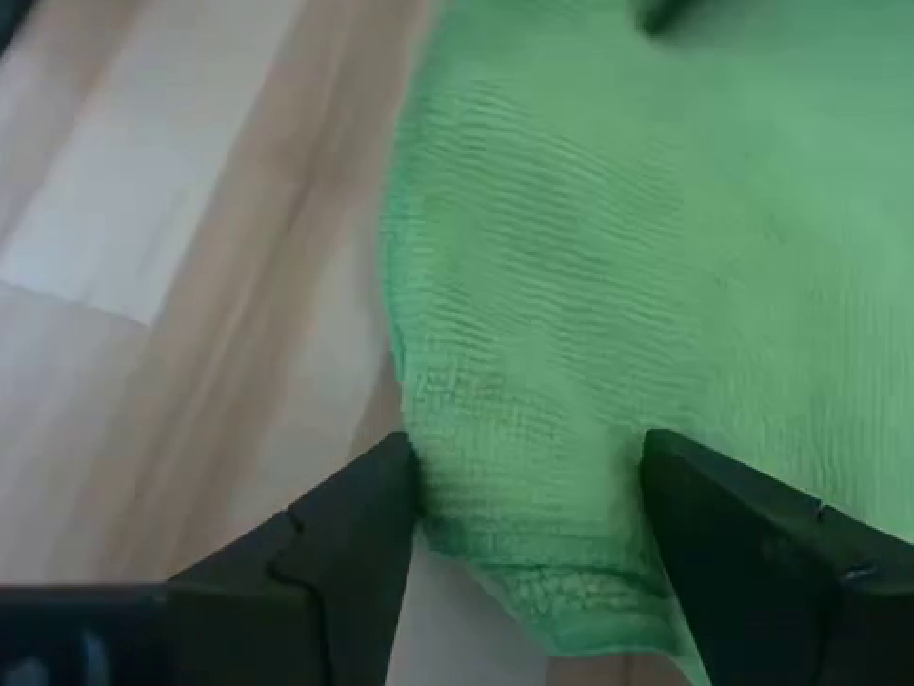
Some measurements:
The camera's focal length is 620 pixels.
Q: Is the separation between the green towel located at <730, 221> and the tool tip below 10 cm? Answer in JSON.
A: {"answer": true}
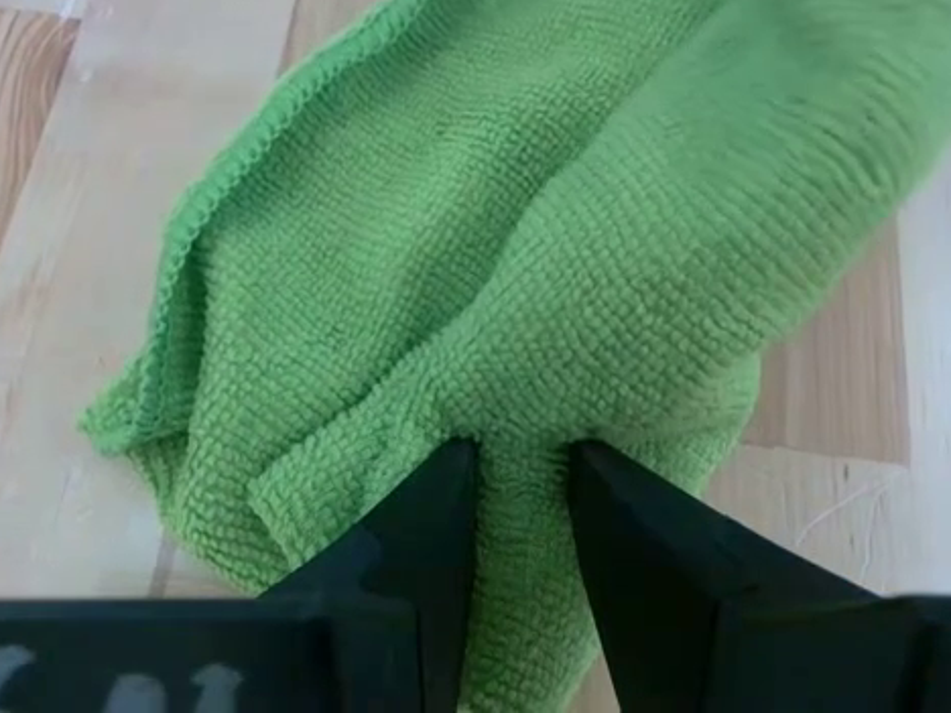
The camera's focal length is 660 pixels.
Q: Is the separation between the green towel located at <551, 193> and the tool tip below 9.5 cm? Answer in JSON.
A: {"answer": true}
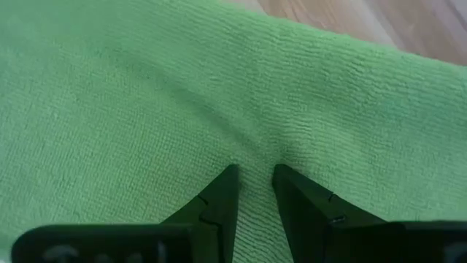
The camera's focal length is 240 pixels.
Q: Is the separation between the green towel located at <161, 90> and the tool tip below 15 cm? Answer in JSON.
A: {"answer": true}
